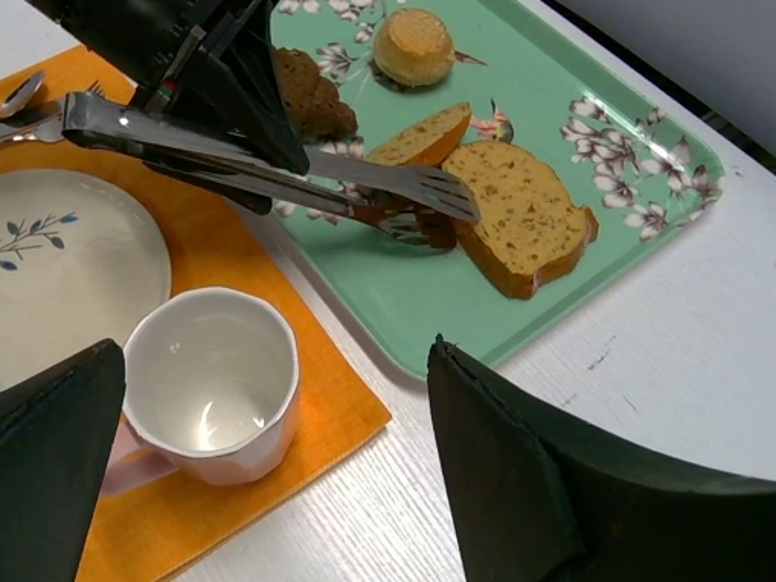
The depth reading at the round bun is 477 mm.
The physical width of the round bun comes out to 64 mm.
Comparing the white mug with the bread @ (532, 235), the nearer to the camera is the white mug.
